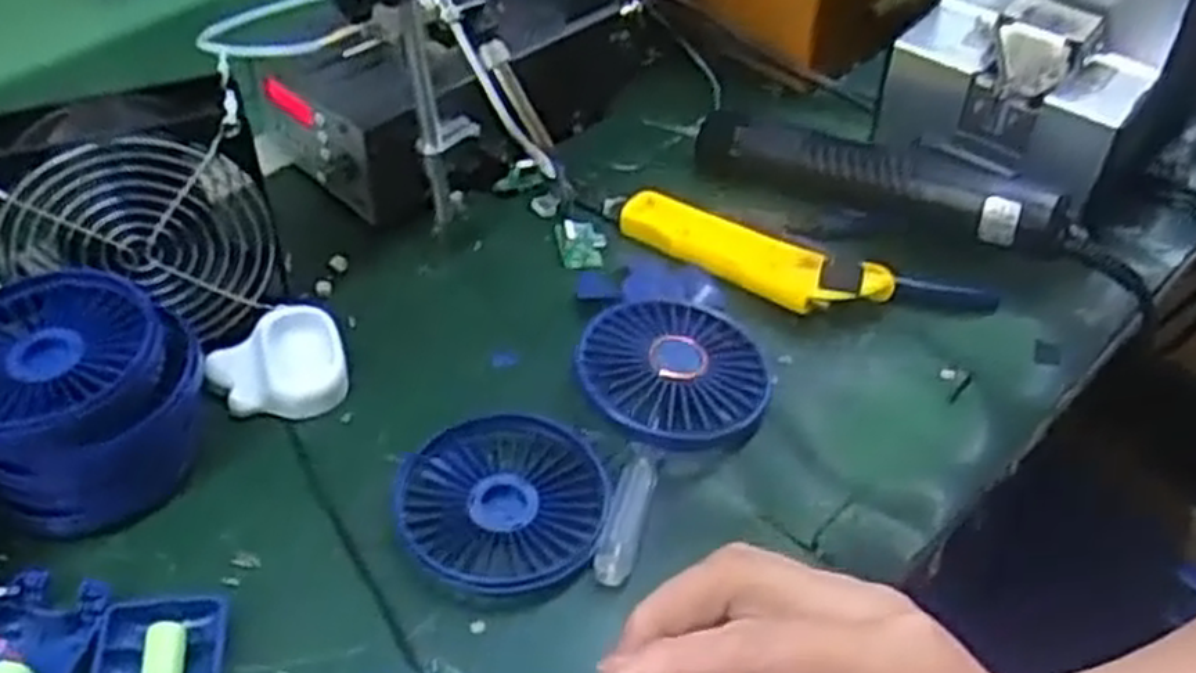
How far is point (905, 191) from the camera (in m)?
0.57
